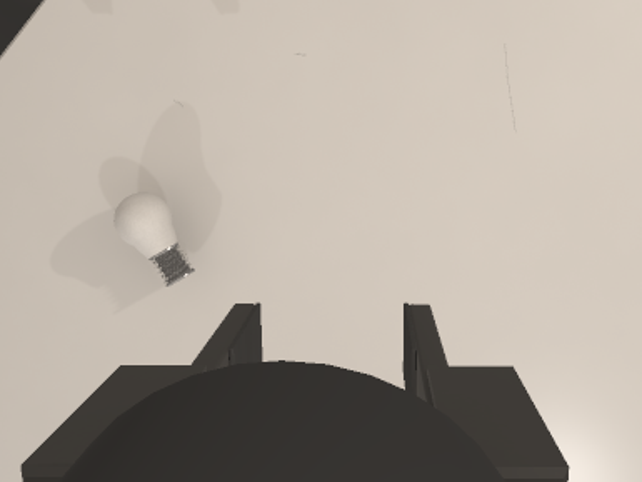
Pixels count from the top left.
Please give the horizontal and the vertical move that line up the jaws with the bulb. Use mm. Don't use digits. Answer: left: seventy-eight millimetres, up: eight millimetres
In the camera on the hand, the point at (x=351, y=179) is how much up or down from the gripper center line? Use mm. Don't use digits. Answer: up: twenty-eight millimetres
From the fingertips, how far forward (along the gripper axis) is the bulb? Use mm. Don't use digits. Answer: eighty-eight millimetres
